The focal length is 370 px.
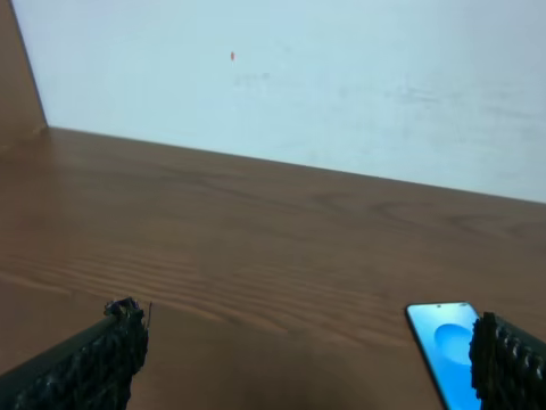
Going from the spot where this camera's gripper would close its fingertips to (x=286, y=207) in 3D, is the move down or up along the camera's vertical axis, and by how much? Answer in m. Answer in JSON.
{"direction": "up", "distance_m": 0.030}

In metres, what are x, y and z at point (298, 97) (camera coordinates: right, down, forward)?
(0.042, -0.172, 0.591)

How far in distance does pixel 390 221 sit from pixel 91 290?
37.7 cm

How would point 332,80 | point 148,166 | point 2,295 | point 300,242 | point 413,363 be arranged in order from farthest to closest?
point 148,166
point 332,80
point 300,242
point 2,295
point 413,363

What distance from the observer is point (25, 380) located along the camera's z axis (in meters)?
0.068

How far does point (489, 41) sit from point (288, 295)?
0.444 m

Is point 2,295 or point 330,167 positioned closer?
point 2,295

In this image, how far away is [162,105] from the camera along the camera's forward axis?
2.140 ft

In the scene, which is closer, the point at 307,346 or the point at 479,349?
the point at 479,349

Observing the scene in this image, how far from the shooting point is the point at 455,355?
1.061 feet

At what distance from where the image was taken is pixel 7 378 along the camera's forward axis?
0.068 metres

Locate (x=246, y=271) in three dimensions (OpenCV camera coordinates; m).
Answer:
(-0.029, 0.075, 0.422)

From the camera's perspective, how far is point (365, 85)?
557 millimetres

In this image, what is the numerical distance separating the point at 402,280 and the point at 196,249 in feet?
0.803

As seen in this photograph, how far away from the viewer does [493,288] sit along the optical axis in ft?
1.340

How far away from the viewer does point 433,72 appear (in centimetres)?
52.4

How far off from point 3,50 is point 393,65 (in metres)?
0.612

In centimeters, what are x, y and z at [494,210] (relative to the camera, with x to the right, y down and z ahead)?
(35.2, 0.8, 55.5)

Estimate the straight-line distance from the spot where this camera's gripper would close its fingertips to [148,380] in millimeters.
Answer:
266

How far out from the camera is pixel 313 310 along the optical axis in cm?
37.6

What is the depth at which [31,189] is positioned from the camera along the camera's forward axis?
545 millimetres

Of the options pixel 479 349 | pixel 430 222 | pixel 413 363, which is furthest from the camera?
pixel 430 222

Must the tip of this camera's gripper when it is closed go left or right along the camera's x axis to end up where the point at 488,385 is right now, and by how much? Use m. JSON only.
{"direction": "right", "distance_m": 0.046}

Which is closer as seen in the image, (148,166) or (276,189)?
(276,189)

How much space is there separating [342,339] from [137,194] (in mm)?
357

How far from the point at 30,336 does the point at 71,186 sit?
0.873 ft

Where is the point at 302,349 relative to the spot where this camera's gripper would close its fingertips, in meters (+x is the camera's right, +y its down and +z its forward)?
(0.019, 0.099, 0.243)
